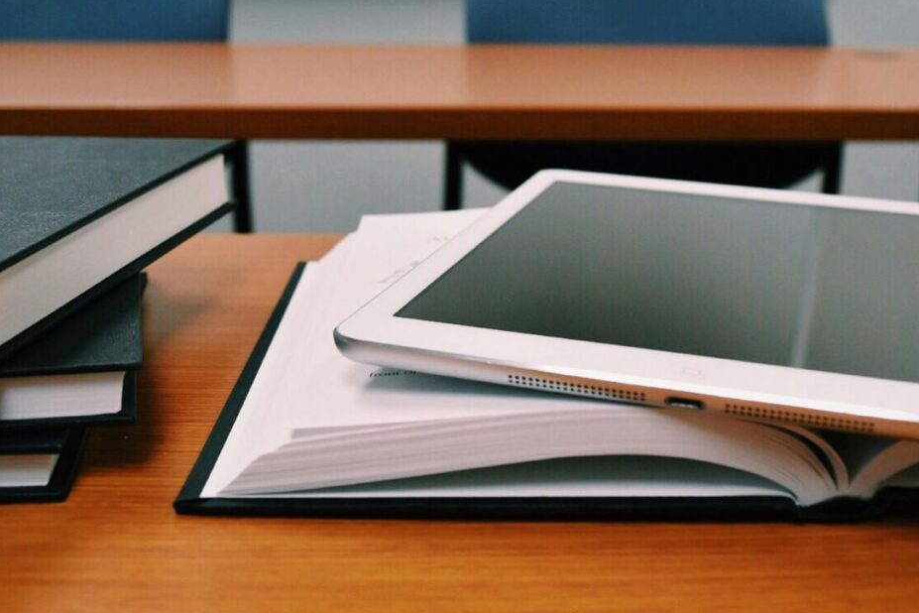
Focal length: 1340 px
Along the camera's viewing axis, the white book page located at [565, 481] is 346 millimeters out.
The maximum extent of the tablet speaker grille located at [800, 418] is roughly 35 millimeters.
